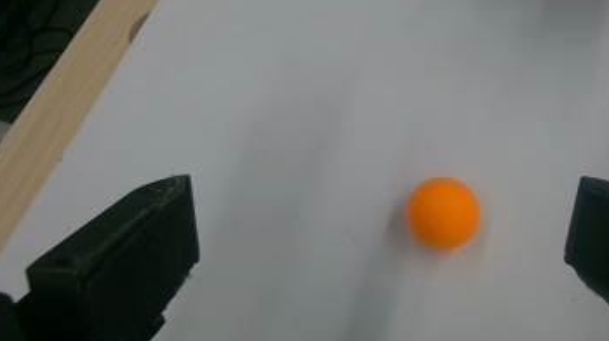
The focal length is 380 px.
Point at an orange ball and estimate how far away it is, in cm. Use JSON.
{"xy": [444, 202], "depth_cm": 20.0}
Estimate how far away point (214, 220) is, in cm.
25.9
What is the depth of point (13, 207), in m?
0.308
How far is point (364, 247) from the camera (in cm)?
23.6
